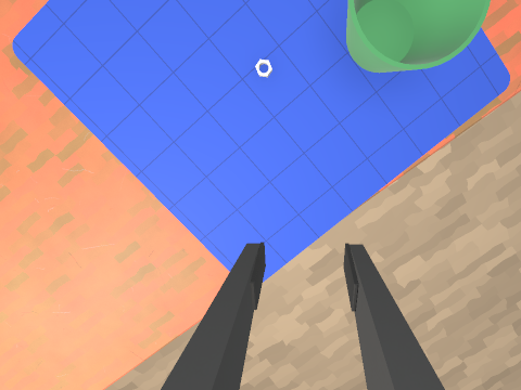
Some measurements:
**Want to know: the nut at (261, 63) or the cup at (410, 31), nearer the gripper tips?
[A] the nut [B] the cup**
[A]

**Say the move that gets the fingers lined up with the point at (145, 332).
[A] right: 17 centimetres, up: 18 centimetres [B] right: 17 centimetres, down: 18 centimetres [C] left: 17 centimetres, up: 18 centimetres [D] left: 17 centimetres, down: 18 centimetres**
[D]

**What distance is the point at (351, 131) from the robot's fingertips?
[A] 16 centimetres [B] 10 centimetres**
[A]

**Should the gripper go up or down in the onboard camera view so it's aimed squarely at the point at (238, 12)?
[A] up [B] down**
[A]

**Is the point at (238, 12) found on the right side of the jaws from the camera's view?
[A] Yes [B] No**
[B]

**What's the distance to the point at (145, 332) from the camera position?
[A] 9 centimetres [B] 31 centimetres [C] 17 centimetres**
[B]

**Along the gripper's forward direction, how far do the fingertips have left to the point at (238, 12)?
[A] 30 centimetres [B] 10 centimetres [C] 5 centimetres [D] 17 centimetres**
[D]

